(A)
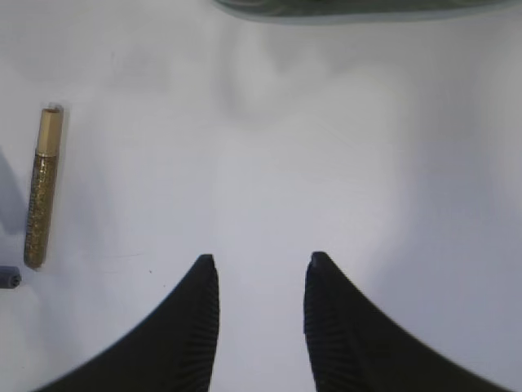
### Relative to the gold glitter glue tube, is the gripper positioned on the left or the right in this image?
right

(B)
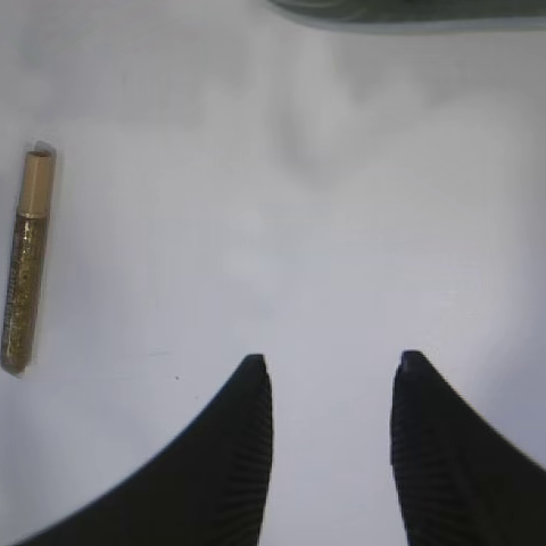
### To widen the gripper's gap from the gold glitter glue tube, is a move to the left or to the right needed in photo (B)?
right

